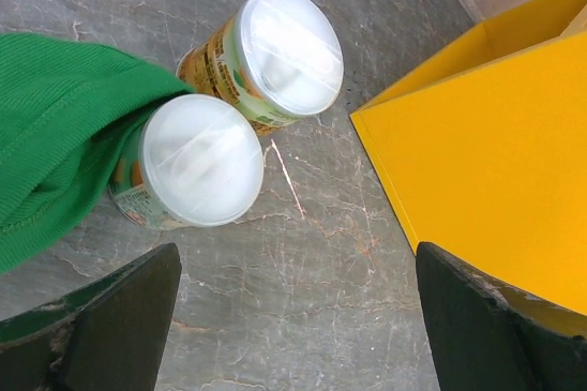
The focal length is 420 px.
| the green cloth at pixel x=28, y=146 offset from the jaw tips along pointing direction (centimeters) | 6 |
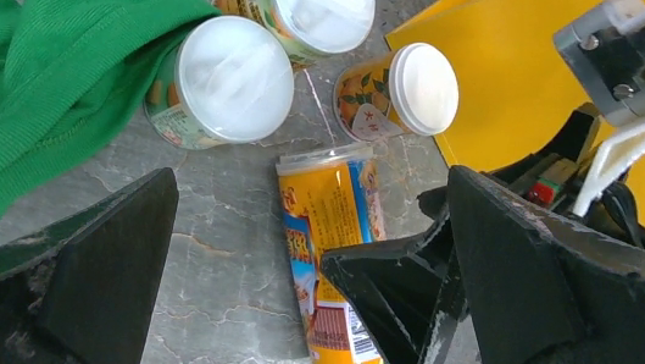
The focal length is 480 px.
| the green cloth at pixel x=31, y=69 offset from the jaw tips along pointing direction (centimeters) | 8 |
